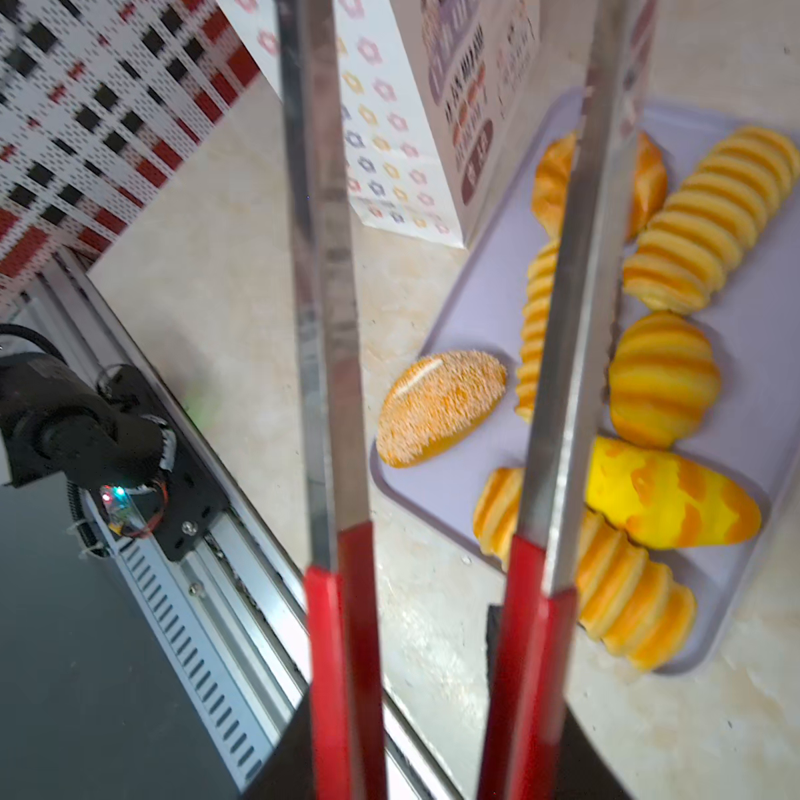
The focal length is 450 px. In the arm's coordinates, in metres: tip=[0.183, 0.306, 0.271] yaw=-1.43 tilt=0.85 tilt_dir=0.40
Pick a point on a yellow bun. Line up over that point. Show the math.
Yellow bun: at (441, 398)
Spot straight below the gripper: (425, 646)
Gap right in the image ≈ -0.043 m (as if seen from straight overhead; perspective puts the point's pixel right of the landing spot)
Gap up in the image ≈ 0.118 m
Image right, in the arm's axes = (cos(yaw), sin(yaw)) = (cos(-1.43), sin(-1.43)) = (0.140, -0.990)
Image up, in the arm's axes = (-sin(yaw), cos(yaw)) = (0.990, 0.140)
Move = gap right × image right + gap up × image up = -0.043 × (0.140, -0.990) + 0.118 × (0.990, 0.140) = (0.111, 0.059) m
New position = tip + move = (0.183, 0.306) + (0.111, 0.059) = (0.294, 0.365) m
Distance to move = √(0.111² + 0.059²) = 0.126 m
Lined up before moving (within 0.02 m)? 0.126 ≥ 0.02, so no
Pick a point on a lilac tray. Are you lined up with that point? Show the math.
Lilac tray: at (779, 321)
Spot straight below the gripper: (425, 646)
Gap right in the image ≈ 0.194 m
Gap up in the image ≈ 0.165 m
Image right, in the arm's axes = (cos(yaw), sin(yaw)) = (cos(-1.43), sin(-1.43)) = (0.140, -0.990)
Image up, in the arm's axes = (-sin(yaw), cos(yaw)) = (0.990, 0.140)
Move = gap right × image right + gap up × image up = 0.194 × (0.140, -0.990) + 0.165 × (0.990, 0.140) = (0.191, -0.169) m
New position = tip + move = (0.183, 0.306) + (0.191, -0.169) = (0.374, 0.137) m
Distance to move = √(0.191² + (-0.169)²) = 0.255 m
Lined up (within 0.02 m)? 0.255 ≥ 0.02, so no
